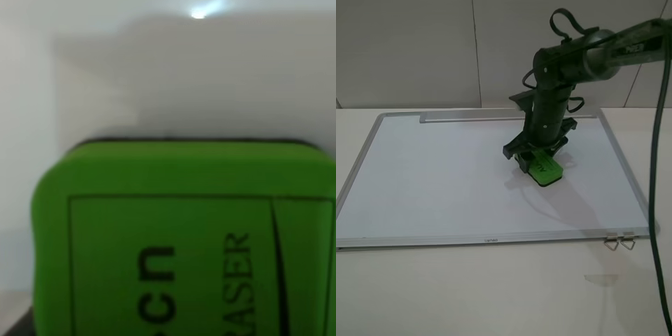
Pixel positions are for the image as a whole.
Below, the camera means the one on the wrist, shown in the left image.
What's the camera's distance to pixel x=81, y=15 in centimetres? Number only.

10.8

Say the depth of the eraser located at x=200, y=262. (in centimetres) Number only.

9.4

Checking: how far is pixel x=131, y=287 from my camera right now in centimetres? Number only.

9.5

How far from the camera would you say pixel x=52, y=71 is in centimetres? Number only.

11.1

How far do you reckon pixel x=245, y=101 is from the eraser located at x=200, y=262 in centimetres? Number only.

3.6

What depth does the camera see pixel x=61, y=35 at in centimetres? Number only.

10.9

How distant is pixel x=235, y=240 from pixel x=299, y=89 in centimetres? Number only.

3.6

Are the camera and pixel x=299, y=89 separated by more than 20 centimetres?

No

